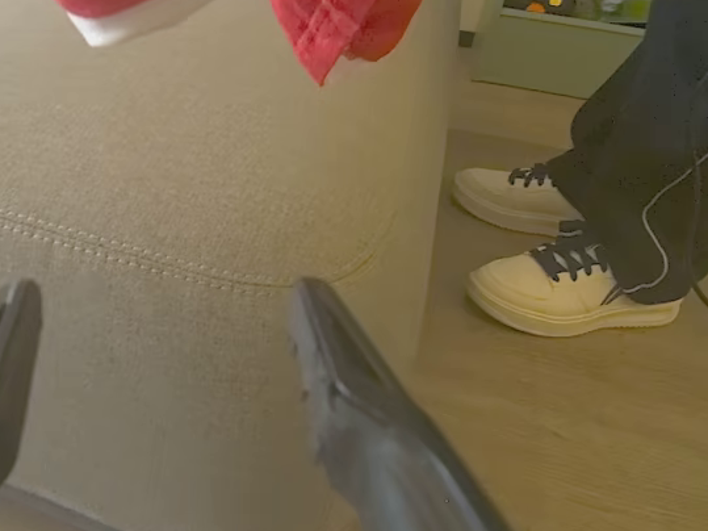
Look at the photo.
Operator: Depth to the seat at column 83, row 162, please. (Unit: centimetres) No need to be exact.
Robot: Roughly 36 cm.
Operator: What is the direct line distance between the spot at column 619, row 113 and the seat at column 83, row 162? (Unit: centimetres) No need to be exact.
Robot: I'd say 66 cm.
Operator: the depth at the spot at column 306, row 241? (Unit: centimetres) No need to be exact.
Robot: The camera is 37 cm from the spot at column 306, row 241.
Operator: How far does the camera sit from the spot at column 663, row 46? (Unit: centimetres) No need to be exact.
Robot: Approximately 73 cm.
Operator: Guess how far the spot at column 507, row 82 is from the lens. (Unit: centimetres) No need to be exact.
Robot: Somewhere near 165 cm.
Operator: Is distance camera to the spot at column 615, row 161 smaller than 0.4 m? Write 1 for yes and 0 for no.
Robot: 0
